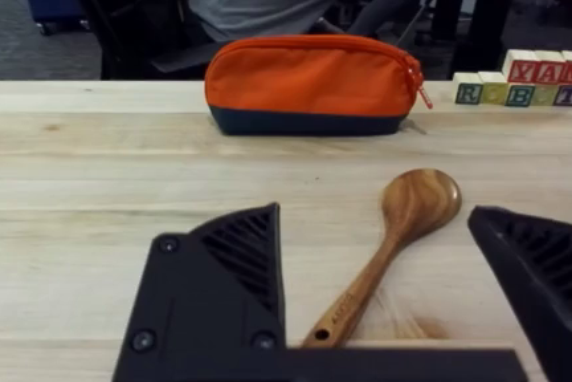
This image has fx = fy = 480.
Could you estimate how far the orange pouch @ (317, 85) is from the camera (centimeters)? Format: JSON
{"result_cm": 52.2}
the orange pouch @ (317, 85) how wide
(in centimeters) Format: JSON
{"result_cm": 10.7}
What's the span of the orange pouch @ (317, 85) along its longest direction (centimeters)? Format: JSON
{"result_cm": 23.6}
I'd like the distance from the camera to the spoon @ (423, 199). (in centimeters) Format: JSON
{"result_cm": 42.6}
